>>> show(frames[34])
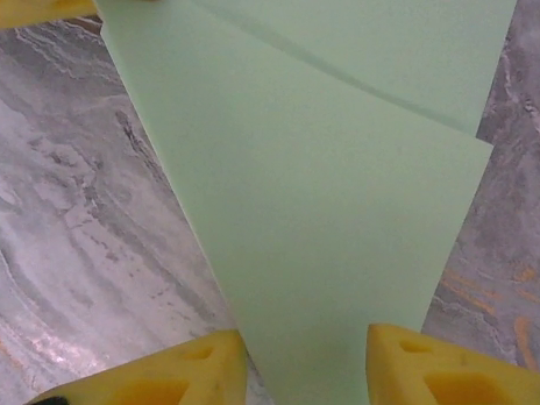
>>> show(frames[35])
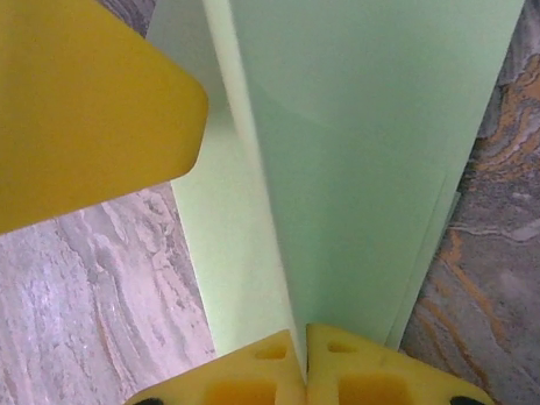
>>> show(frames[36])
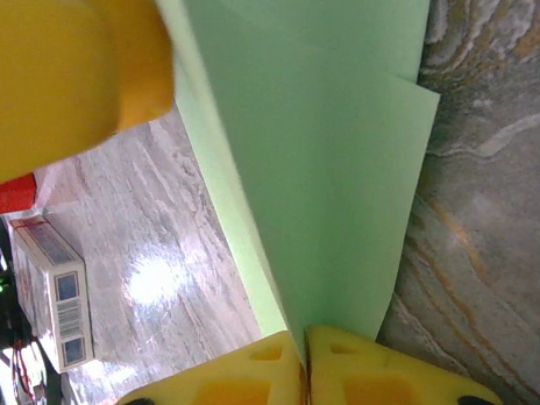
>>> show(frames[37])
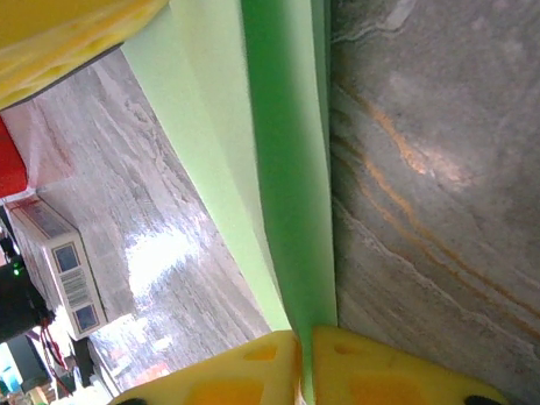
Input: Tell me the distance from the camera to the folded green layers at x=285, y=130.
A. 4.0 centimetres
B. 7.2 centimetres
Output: B
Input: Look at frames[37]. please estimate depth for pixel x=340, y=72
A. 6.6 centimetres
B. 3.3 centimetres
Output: A
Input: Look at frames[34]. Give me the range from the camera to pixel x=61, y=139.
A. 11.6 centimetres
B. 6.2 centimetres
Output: A
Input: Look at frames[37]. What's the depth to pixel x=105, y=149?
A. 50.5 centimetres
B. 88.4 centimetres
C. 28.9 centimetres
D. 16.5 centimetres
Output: D
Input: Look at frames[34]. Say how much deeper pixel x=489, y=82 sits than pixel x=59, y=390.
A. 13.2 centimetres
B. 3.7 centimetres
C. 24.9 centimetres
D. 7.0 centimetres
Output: B
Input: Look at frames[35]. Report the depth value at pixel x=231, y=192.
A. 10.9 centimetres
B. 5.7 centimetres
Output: A
